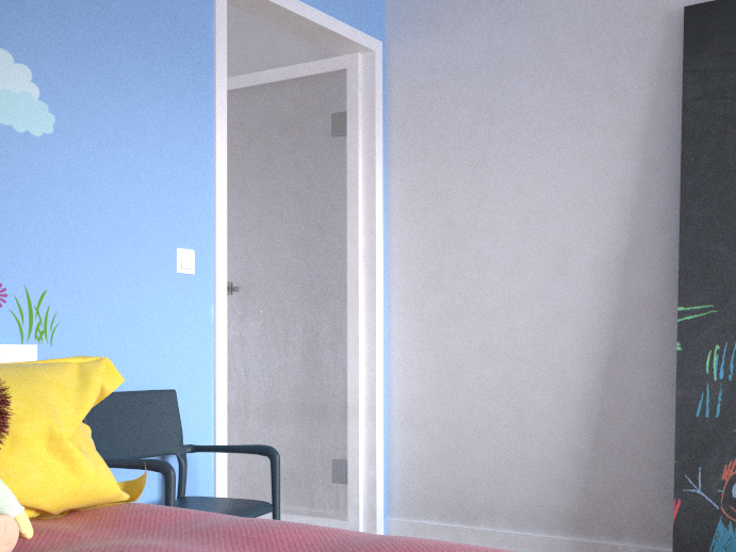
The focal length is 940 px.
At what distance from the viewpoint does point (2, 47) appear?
2.58 m

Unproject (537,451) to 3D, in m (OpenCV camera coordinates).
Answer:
(0.66, 0.68, 3.64)

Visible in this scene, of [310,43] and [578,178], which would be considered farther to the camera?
[310,43]

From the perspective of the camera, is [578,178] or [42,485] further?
[578,178]

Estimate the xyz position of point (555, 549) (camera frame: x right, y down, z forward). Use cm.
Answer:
(72, 105, 356)

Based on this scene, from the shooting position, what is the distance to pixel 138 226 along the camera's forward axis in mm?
2945

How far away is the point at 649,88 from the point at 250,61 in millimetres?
1974

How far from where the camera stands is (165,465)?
2400 millimetres

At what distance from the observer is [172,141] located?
3086mm

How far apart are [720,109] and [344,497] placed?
213 centimetres

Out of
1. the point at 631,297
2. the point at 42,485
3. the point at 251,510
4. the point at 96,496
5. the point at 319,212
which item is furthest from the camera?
the point at 319,212

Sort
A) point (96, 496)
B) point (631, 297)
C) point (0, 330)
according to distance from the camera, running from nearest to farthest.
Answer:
point (96, 496), point (0, 330), point (631, 297)

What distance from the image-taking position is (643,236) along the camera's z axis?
11.4 ft

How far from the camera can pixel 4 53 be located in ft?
8.50

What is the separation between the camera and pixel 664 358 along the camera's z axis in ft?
11.1

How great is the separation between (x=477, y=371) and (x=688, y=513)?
1.03 m

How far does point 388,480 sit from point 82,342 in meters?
1.72

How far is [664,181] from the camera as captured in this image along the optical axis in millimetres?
3446

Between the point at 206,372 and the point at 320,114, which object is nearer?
the point at 206,372

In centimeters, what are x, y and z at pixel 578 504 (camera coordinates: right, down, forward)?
(80, 87, 353)

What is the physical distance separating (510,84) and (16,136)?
199 cm

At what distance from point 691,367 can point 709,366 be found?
0.06 metres

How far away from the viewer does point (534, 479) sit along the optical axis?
364cm
